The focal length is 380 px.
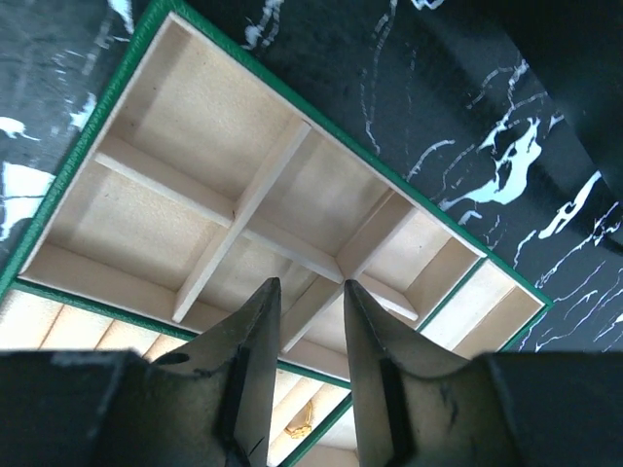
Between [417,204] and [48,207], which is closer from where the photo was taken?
[48,207]

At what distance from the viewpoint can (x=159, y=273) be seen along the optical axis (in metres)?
0.143

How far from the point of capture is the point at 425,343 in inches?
3.32

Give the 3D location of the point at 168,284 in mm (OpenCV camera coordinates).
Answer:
(-56, 18, 146)

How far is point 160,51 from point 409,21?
8.0 centimetres

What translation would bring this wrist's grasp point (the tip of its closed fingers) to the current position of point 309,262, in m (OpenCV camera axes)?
(-0.001, -0.010, -0.001)

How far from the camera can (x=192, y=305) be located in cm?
15.1

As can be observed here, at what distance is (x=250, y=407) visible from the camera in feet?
0.253

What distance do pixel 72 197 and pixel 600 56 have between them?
0.154 metres

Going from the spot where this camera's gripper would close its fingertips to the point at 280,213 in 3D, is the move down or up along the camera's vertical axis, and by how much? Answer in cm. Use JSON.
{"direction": "up", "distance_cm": 2.9}

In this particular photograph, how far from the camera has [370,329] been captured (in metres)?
0.093

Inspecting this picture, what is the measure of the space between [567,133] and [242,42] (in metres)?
0.150

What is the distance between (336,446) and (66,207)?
20.5 centimetres

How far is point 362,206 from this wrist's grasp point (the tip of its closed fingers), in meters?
0.039

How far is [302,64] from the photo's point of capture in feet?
0.402

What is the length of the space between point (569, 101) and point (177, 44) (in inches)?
4.85

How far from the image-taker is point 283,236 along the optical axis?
147 millimetres

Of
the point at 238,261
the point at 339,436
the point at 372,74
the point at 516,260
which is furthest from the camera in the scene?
the point at 339,436

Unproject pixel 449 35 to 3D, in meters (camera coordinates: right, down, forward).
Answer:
(0.047, -0.071, 0.133)

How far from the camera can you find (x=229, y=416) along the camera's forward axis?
6.0 centimetres

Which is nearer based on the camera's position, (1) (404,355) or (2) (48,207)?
(1) (404,355)

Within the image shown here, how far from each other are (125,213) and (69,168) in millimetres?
22

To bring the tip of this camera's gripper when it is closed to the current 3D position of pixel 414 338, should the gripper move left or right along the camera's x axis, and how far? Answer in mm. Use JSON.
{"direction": "right", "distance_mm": 25}

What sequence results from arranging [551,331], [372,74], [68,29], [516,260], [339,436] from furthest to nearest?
[551,331] → [339,436] → [516,260] → [372,74] → [68,29]

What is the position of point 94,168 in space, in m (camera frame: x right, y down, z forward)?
(-0.069, -0.021, 0.118)

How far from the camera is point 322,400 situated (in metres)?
0.207

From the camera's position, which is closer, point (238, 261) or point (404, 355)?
point (404, 355)
